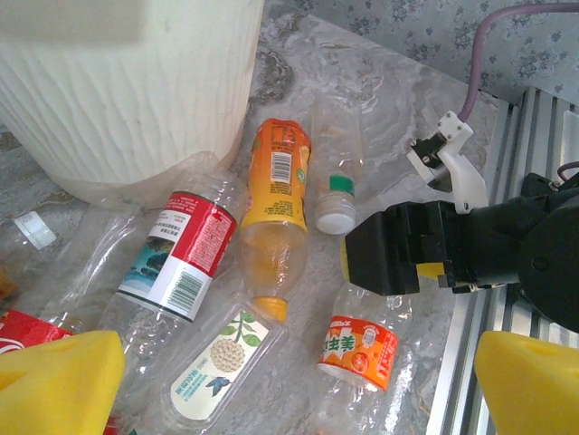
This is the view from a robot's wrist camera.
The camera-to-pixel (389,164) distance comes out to 17.6 inches.
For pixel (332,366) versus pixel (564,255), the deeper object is pixel (332,366).
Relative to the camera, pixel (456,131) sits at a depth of 10.1 inches.
